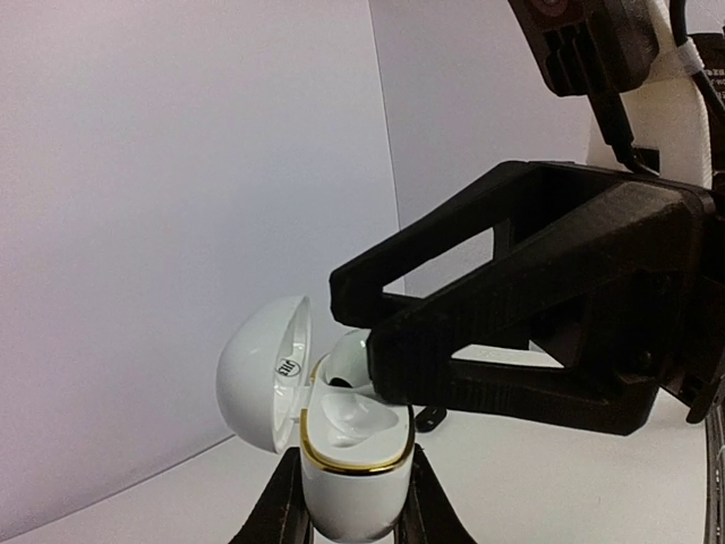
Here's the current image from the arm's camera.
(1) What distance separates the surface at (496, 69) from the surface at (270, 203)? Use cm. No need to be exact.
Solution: I get 55 centimetres.
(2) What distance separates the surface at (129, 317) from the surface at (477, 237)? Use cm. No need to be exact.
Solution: I get 72 centimetres.
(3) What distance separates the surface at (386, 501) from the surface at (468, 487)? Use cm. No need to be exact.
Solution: I get 47 centimetres.
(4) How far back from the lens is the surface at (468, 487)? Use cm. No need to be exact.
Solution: That's 43 centimetres.
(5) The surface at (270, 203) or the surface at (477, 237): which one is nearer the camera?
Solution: That would be the surface at (270, 203).
